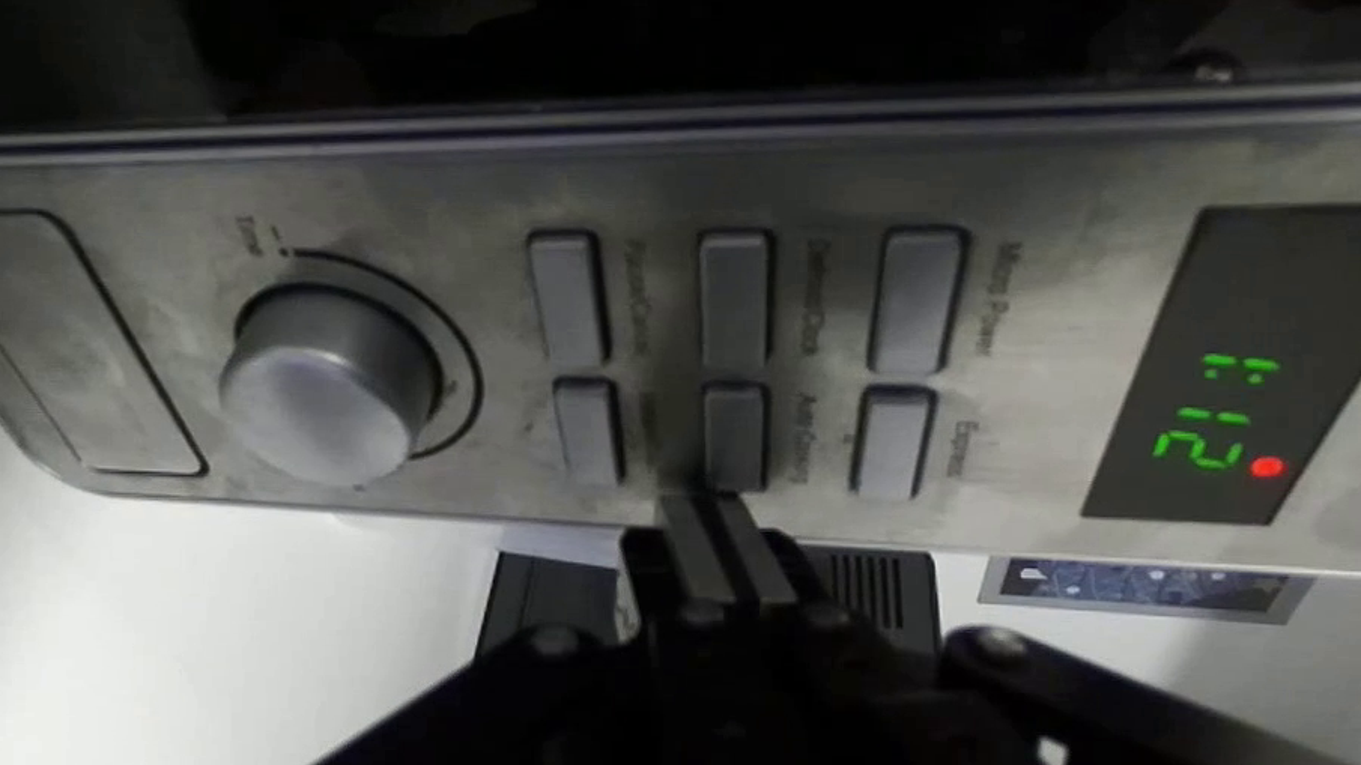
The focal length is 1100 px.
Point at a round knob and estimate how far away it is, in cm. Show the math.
Location: (328, 385)
Edge pixels: (234, 350), (423, 425)
Apparent span = sqrt((423 - 234)^2 + (425 - 350)^2) = 203 px
Physical span ≈ 2.8 cm
Distance from the camera = focal length * physical span / apparent span = 1100 * 2.8 / 203 = 15.2 cm
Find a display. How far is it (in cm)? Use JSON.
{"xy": [1297, 280], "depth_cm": 12.0}
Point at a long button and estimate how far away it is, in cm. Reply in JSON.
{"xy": [922, 254], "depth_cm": 12.6}
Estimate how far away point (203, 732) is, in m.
0.293
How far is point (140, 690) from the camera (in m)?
0.263
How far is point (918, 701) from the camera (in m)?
0.106
